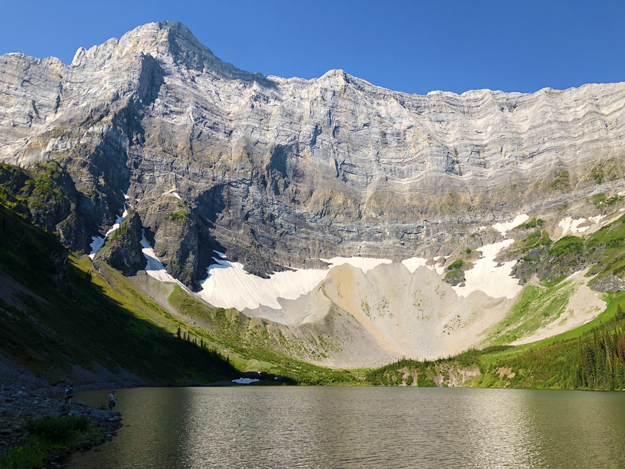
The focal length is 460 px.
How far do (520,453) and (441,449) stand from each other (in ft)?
26.7

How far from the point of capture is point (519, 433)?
6092 cm

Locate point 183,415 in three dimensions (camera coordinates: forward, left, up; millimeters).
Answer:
(70206, 19567, -27535)

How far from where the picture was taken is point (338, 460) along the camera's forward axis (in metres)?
44.4

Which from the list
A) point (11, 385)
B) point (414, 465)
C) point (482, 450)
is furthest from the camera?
point (11, 385)

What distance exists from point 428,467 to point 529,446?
1756 cm

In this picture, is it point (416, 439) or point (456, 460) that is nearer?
point (456, 460)

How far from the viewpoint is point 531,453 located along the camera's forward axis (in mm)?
48797

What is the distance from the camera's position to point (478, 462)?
147 feet

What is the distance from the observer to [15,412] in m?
45.1

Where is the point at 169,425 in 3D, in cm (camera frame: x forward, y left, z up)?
(6042, 1862, -2493)

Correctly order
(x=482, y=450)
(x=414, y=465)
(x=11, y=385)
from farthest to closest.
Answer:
(x=11, y=385) > (x=482, y=450) > (x=414, y=465)

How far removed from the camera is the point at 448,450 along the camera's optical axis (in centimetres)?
4967

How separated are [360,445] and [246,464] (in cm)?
1462

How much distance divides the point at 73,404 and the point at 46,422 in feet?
59.0

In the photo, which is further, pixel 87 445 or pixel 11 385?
pixel 11 385

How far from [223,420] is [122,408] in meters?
17.7

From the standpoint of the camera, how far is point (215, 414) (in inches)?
2949

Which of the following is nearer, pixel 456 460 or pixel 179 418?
pixel 456 460

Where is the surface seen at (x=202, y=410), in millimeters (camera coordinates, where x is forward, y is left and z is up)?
(79896, 19016, -30342)

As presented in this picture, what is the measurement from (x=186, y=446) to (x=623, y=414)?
226ft

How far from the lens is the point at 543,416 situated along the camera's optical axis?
7621 cm

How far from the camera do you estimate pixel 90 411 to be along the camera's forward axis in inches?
2239
